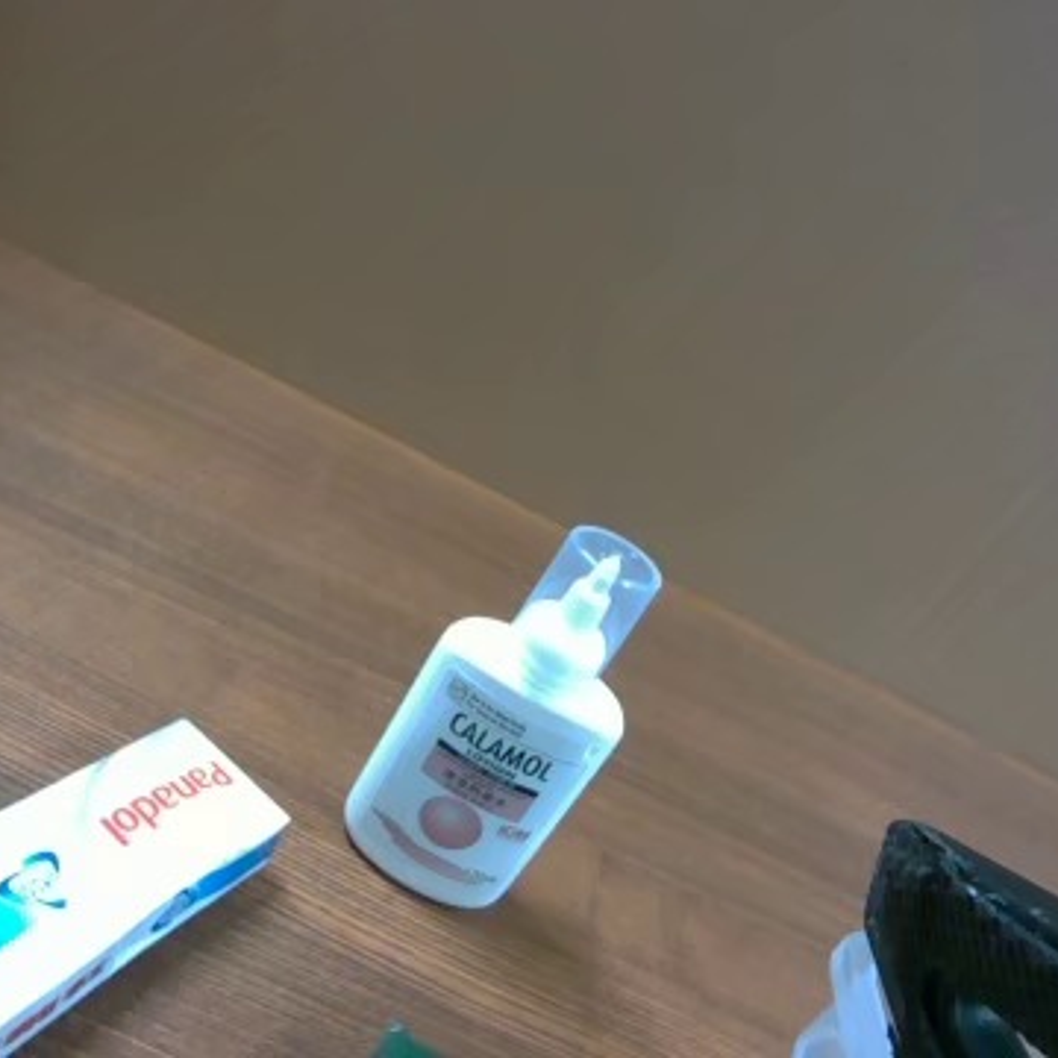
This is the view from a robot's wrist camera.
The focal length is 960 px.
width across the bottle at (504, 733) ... 6.1 centimeters
